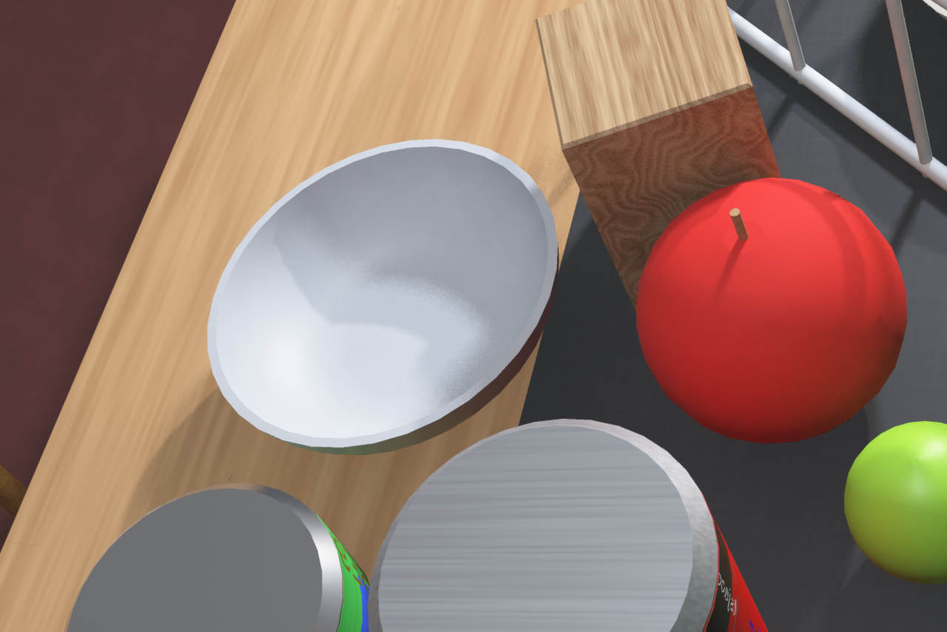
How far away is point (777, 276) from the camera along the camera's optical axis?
1.361 feet

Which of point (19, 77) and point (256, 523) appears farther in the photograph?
point (19, 77)

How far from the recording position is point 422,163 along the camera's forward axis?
1.754 ft

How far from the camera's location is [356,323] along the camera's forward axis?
0.535 metres

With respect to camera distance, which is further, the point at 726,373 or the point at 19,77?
the point at 19,77

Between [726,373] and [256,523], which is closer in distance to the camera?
[726,373]

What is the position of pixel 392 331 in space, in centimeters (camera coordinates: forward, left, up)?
(52.7, 2.5, -0.5)

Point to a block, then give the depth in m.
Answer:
(651, 114), 0.438 m

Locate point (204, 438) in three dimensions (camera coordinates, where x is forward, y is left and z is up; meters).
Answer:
(0.535, 0.086, -0.039)

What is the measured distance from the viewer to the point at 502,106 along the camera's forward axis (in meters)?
0.576

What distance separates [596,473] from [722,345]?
0.087m

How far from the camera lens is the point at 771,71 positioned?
0.542 metres

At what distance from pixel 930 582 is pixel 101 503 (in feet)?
0.858

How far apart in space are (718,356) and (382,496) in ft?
0.414

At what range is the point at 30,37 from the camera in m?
2.124

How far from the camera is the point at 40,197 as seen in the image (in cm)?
193.4

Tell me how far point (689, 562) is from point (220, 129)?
345 millimetres

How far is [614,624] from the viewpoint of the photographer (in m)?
0.322
